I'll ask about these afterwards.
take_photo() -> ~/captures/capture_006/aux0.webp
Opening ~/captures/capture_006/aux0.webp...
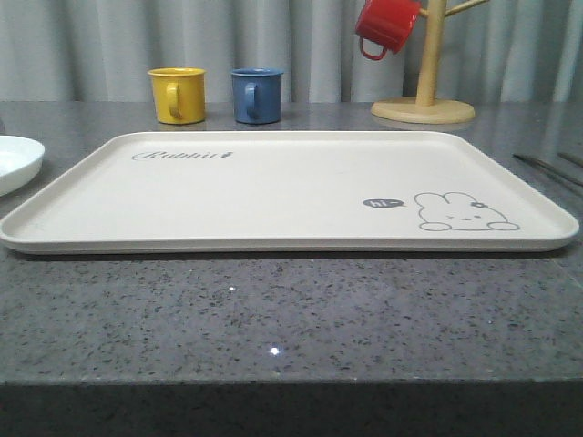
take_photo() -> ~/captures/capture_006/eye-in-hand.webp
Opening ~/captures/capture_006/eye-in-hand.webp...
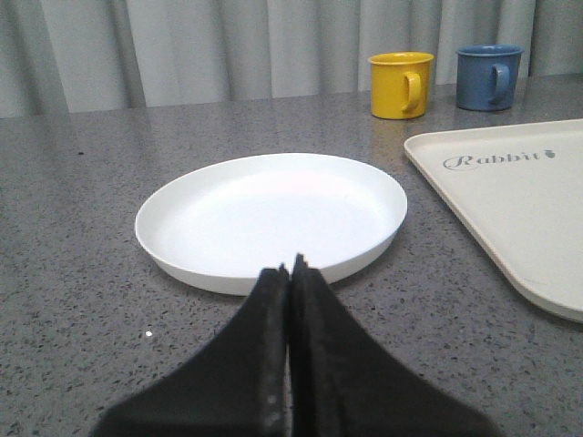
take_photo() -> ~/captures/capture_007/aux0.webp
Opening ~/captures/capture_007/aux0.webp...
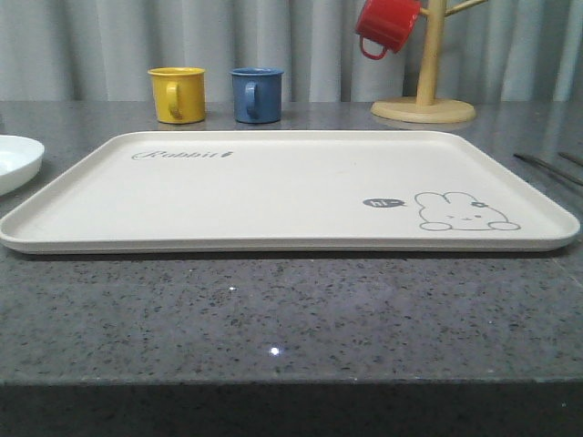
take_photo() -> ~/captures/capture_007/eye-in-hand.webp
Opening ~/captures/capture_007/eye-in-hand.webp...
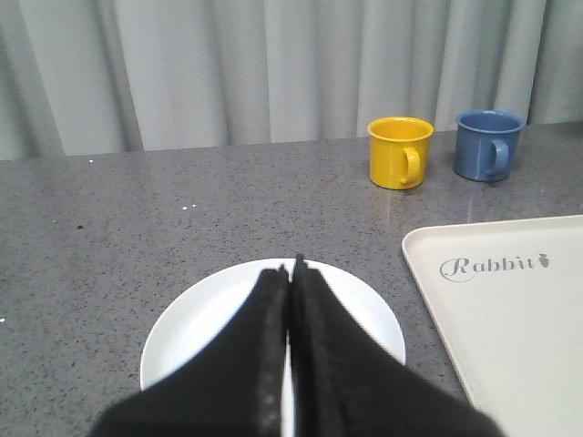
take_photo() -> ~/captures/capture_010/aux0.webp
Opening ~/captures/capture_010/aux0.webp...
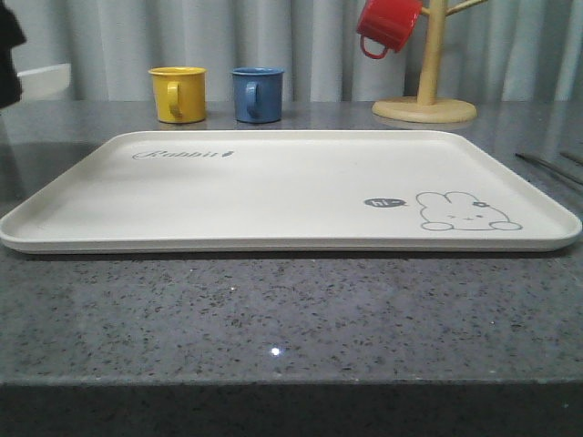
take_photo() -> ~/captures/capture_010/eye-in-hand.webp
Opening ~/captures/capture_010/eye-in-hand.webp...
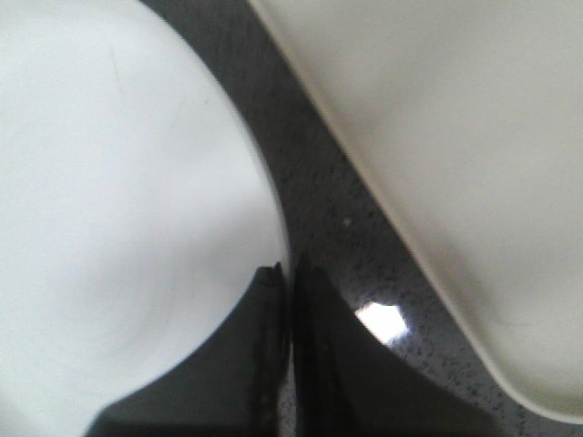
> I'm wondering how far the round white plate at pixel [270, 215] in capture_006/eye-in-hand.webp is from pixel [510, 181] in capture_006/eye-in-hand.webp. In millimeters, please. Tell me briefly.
About 187 mm.
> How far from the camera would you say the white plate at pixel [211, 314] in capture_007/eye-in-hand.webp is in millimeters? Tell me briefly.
Close to 370 mm.
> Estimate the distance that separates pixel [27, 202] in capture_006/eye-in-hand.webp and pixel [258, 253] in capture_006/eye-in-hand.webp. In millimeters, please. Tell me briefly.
~233 mm
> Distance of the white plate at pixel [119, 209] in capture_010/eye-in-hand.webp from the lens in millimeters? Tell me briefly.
Roughly 148 mm.
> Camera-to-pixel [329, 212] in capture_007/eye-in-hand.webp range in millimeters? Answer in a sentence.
Its depth is about 507 mm.
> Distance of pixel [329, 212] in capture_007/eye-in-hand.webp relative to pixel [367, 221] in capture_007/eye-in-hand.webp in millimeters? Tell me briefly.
Around 45 mm.
